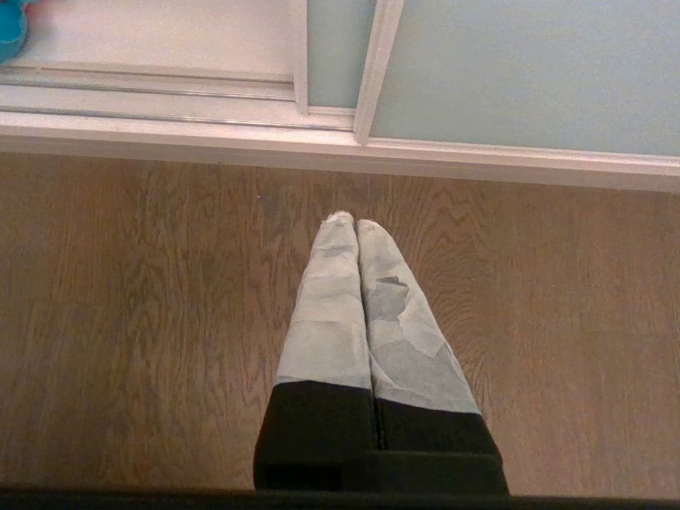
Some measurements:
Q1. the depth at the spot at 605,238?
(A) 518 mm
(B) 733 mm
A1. (B)

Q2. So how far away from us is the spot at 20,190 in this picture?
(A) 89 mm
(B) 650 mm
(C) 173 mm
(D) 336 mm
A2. (B)

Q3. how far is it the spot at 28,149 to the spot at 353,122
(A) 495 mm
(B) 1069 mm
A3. (A)

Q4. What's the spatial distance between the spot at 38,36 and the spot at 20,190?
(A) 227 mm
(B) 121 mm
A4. (A)

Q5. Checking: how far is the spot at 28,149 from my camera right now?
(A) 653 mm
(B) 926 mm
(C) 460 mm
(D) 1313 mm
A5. (A)

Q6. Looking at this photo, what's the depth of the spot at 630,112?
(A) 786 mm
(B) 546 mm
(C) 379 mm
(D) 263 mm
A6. (B)

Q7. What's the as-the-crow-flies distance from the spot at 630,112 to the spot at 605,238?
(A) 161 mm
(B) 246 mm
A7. (B)

